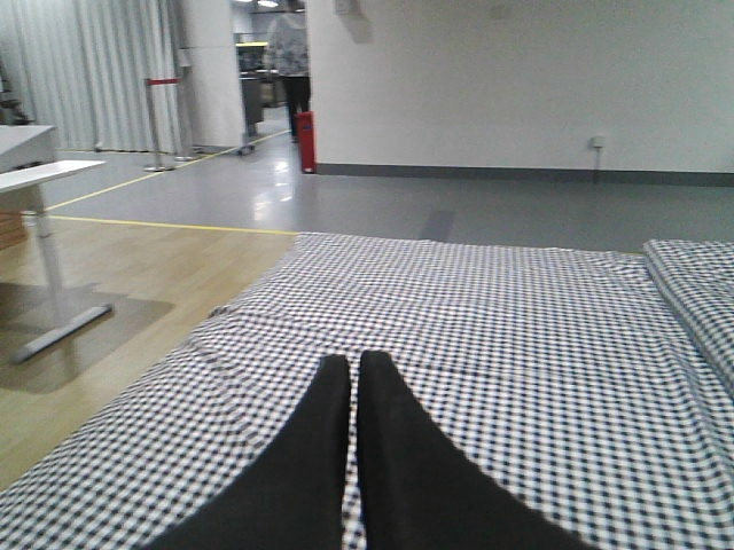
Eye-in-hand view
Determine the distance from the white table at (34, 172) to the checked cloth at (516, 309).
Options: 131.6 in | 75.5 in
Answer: 75.5 in
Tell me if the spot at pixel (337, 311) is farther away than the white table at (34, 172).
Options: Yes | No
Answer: No
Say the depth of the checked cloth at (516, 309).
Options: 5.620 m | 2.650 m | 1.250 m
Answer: 1.250 m
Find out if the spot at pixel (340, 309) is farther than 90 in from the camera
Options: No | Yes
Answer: No
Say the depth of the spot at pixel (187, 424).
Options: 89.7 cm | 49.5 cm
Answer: 89.7 cm
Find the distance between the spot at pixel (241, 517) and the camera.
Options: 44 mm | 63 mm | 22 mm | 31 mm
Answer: 63 mm
